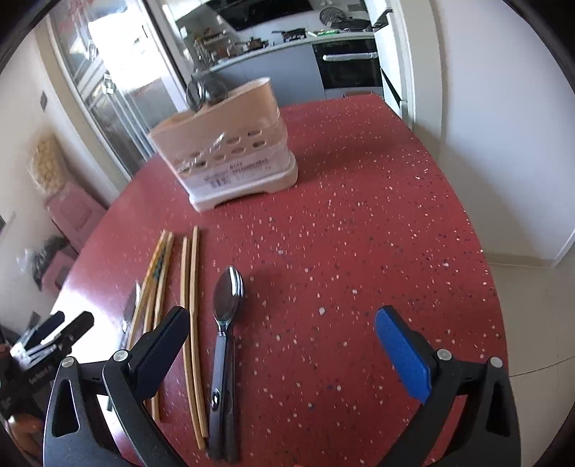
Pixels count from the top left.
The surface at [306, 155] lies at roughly 31.0 centimetres from the camera.
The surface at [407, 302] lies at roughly 14.3 centimetres from the camera.
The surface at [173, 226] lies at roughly 29.8 centimetres from the camera.
